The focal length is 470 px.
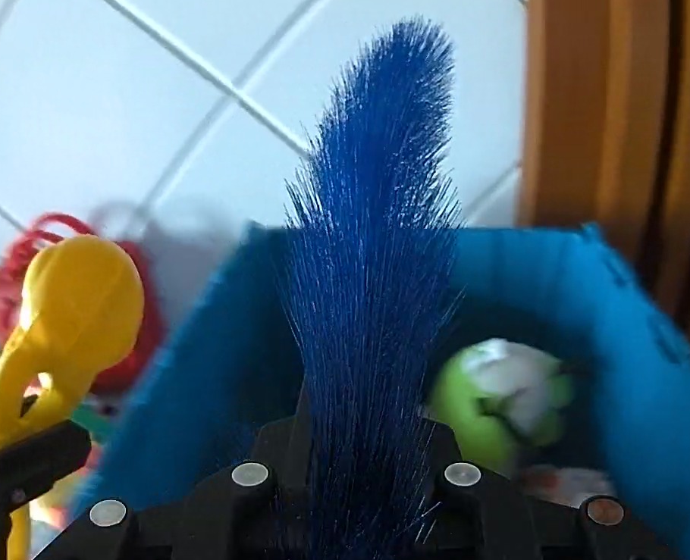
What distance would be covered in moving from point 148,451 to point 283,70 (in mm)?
543

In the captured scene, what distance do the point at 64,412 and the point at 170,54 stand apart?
60.6cm

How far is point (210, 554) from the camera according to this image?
2.33 inches

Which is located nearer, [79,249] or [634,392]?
[79,249]

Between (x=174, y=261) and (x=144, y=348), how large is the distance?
0.161 metres

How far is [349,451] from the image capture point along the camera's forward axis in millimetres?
89

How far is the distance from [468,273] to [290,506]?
472 mm

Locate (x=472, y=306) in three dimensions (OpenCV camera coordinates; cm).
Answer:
(15.0, 3.2, 53.7)

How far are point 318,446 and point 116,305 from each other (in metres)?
0.108

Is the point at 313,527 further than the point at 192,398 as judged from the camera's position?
No

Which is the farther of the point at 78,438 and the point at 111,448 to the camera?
the point at 111,448

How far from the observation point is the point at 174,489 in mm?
286

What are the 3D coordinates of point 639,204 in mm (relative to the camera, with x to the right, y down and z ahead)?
(454, -113, 613)

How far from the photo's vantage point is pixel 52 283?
0.457 feet

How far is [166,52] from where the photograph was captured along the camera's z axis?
588 mm

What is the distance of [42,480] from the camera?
11.1 centimetres

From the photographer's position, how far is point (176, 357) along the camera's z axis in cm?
31.9

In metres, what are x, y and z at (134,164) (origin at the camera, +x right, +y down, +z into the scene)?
(-0.330, -0.178, 0.663)

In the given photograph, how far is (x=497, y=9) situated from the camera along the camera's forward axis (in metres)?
0.594

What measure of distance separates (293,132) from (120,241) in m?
0.325

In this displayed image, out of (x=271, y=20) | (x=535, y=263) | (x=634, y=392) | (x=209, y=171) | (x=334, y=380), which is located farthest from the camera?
(x=209, y=171)

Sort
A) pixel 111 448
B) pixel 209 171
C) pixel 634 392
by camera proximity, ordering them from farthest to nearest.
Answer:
pixel 209 171 > pixel 634 392 > pixel 111 448

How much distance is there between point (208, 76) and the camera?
61.4 cm
